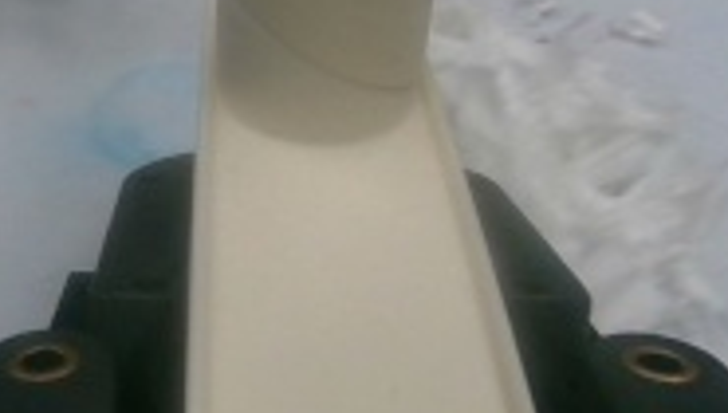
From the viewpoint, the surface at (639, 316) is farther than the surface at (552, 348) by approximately 11.7 centimetres.
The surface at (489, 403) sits 7.5 centimetres from the camera.
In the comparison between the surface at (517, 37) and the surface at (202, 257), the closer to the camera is the surface at (202, 257).
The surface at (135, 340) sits 7.8 centimetres from the camera.
